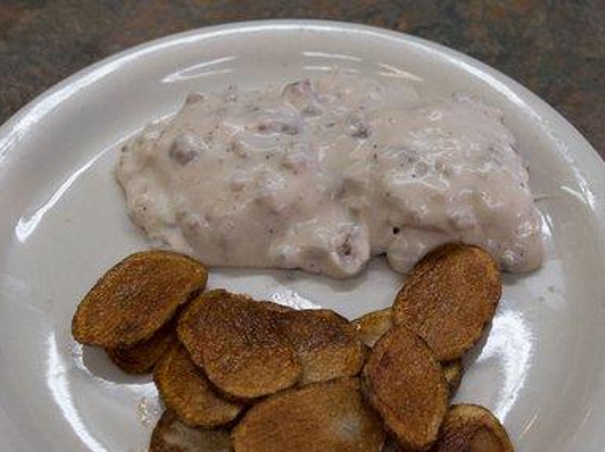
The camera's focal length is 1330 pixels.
the white sausage gravy near x=329, y=176 end-to-end length ... 16cm
range the food on plate near x=310, y=387 to the fried potato slice near x=304, y=444 ... 2cm
the food on plate near x=310, y=387 camera depth ... 44cm
the fried potato slice near x=304, y=444 z distance from camera ... 43cm
